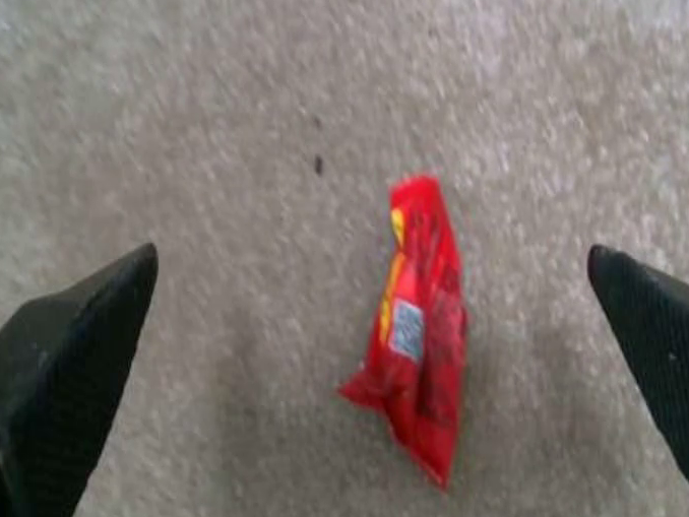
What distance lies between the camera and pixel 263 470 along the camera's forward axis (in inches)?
7.17

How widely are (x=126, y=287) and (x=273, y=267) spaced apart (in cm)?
8.7

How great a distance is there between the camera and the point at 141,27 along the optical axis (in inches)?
7.55

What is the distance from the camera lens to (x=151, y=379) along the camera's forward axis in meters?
0.18

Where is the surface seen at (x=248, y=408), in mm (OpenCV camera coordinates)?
(-36, 42, 184)

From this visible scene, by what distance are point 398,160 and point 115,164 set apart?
0.11 m

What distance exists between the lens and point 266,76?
7.65 inches

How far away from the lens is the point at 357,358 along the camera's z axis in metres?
0.19

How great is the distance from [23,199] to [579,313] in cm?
21.6

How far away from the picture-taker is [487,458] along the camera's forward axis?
0.610 feet

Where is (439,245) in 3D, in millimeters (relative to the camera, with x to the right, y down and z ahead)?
(34, -4, 177)

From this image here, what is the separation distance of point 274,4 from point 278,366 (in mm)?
107

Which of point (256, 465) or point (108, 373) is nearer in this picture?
point (108, 373)

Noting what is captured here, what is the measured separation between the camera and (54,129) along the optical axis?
187 mm

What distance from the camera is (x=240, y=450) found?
0.18 meters

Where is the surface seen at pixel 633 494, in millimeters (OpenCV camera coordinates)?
(109, 67, 188)

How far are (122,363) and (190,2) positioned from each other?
131 millimetres

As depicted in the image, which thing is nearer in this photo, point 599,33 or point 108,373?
point 108,373

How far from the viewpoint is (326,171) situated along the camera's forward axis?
0.19 meters

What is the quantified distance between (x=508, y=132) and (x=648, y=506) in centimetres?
11.9
